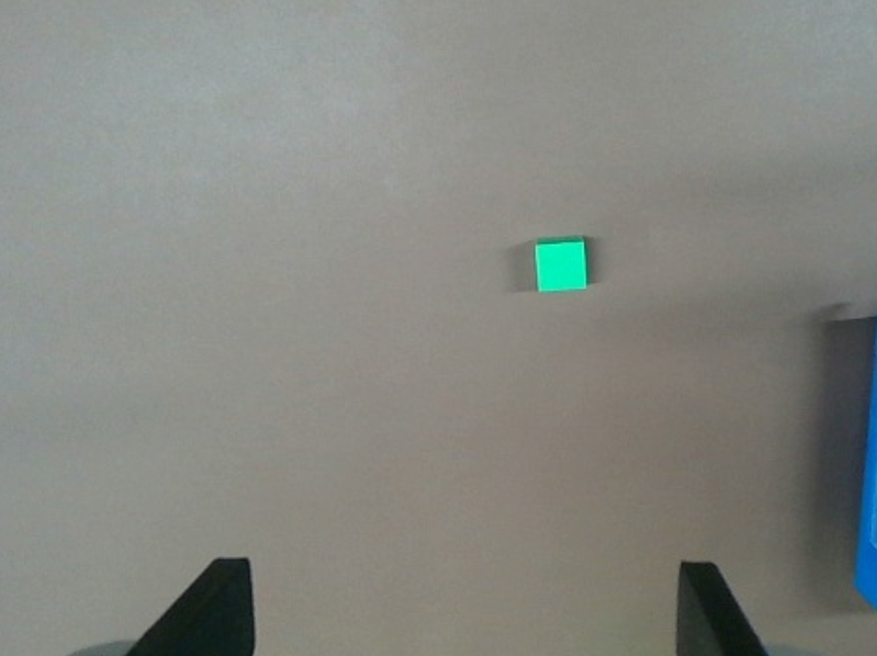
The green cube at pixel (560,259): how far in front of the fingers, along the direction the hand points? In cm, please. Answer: 38.0 centimetres or so.
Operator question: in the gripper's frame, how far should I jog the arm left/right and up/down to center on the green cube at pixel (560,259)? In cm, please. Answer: Shift 4.3 centimetres right and 8.4 centimetres up.
